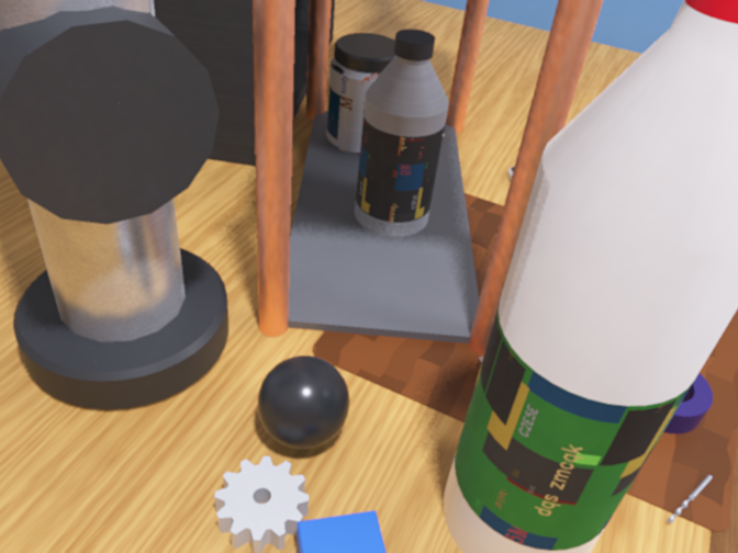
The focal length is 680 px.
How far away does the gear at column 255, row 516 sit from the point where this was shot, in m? The gear at column 255, row 516 sits about 0.370m away.
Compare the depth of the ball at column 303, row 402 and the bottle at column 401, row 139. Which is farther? The bottle is the farther one.
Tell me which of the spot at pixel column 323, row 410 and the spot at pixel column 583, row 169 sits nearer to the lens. the spot at pixel column 583, row 169
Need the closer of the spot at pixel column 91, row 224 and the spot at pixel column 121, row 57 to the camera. The spot at pixel column 121, row 57 is closest.
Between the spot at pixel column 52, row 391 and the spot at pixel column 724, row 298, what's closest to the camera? The spot at pixel column 724, row 298, it seems.
